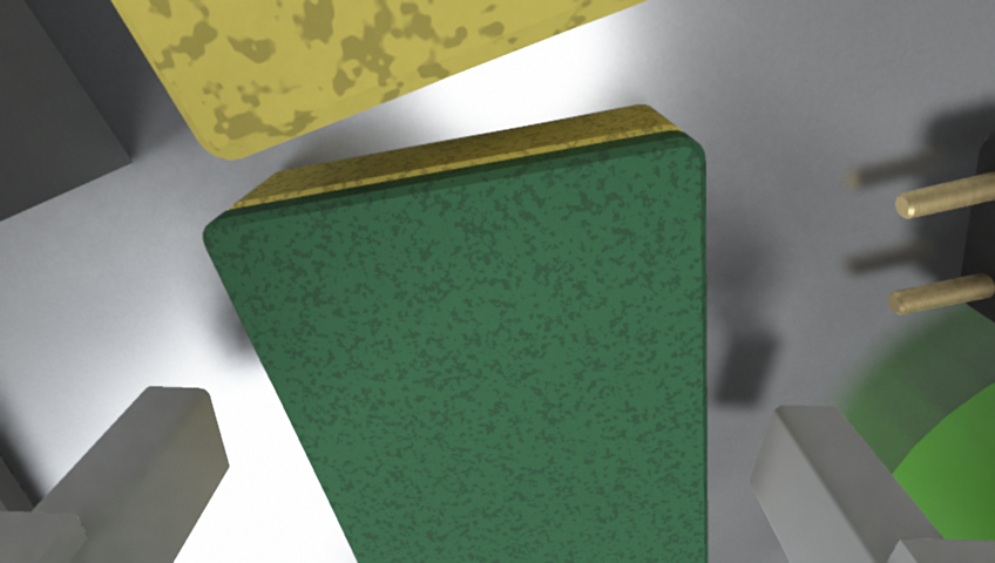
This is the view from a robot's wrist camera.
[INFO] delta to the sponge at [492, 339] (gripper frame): right: 0 centimetres, then up: 3 centimetres, then back: 2 centimetres
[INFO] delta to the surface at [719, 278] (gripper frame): right: 4 centimetres, then up: 3 centimetres, then forward: 1 centimetre
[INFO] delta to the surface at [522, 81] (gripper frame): right: 1 centimetre, then up: 7 centimetres, then forward: 1 centimetre
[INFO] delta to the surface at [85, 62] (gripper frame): left: 7 centimetres, then up: 7 centimetres, then forward: 1 centimetre
